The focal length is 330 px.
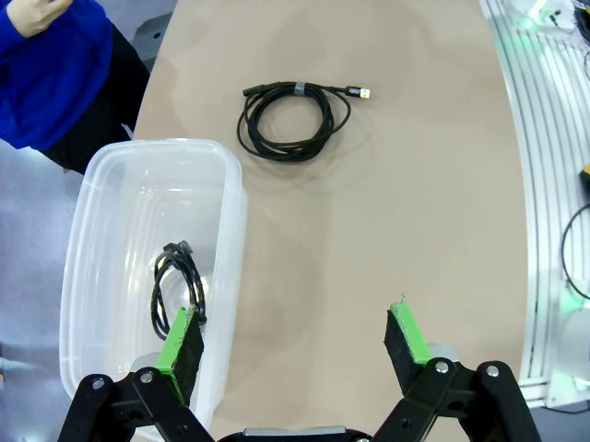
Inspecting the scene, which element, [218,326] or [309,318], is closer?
[218,326]

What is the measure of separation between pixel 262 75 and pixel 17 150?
7.871 feet

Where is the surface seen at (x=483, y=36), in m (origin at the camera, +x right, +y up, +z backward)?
(0.316, 0.320, -0.430)

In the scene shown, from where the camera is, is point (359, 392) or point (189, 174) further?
point (189, 174)

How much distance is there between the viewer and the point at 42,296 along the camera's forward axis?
4.962 feet

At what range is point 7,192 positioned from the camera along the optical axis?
1.729 metres

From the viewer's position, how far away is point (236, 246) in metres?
0.367

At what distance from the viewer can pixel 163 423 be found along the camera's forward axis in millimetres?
72

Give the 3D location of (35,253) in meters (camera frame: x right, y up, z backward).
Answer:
(-1.551, -0.157, -1.574)

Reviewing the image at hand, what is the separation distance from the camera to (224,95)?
479 mm

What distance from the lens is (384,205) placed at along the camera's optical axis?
40.8 cm

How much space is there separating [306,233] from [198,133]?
0.731 ft

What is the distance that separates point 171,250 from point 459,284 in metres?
0.353

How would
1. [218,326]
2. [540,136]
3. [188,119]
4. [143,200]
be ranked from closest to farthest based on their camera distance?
[218,326] → [143,200] → [188,119] → [540,136]

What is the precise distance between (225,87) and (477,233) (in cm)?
42.1

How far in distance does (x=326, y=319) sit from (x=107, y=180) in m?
0.334

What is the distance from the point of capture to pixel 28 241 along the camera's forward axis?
160.4cm

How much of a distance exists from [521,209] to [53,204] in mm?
2116

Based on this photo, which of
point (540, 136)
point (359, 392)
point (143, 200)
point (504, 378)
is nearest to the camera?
point (504, 378)

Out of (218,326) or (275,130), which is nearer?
(218,326)

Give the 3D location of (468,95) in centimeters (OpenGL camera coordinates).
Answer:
(25.5, 19.4, -41.7)

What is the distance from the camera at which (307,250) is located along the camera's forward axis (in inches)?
16.29

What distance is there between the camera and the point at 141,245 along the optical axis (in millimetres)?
444
